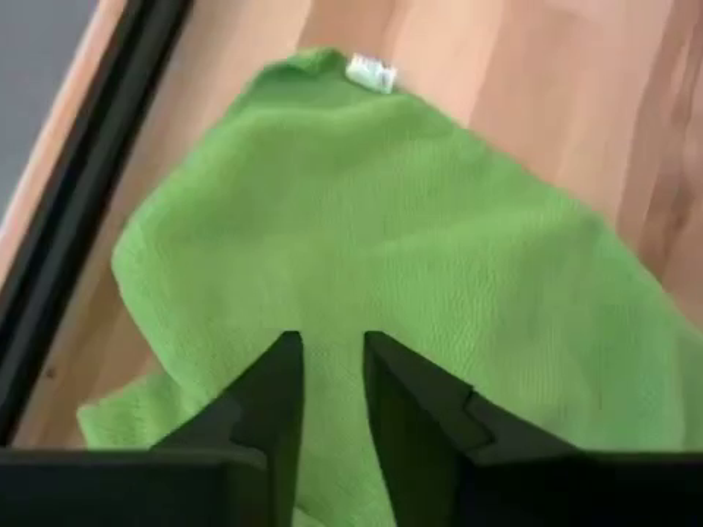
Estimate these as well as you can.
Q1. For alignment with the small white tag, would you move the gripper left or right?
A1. Pretty sure it's right.

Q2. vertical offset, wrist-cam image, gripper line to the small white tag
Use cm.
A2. Move 6.6 cm up.

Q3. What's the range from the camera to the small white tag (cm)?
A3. Approximately 21.3 cm.

